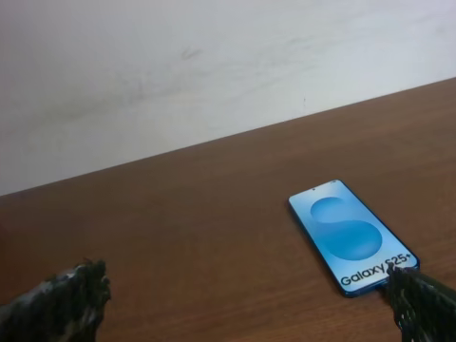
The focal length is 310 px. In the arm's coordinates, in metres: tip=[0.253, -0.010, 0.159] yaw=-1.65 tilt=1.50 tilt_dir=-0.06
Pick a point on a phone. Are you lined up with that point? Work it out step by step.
Phone: pixel (358, 245)
Spot straight below the gripper: below the picture
Offset right in the picture ≈ 0.066 m
Offset up in the picture ≈ 0.159 m
Picture right, in the arm's axes = (cos(yaw), sin(yaw)) = (cos(-1.65), sin(-1.65)) = (-0.079, -0.997)
Picture up, in the arm's axes = (-sin(yaw), cos(yaw)) = (0.997, -0.079)
Move = offset right × picture right + offset up × picture up = 0.066 × (-0.079, -0.997) + 0.159 × (0.997, -0.079) = (0.153, -0.078) m
Goal = tip + move = (0.253, -0.010) + (0.153, -0.078) = (0.406, -0.088) m
Distance to move = √(0.153² + (-0.078)²) = 0.172 m
Lined up (within 0.02 m)? 0.172 ≥ 0.02, so no
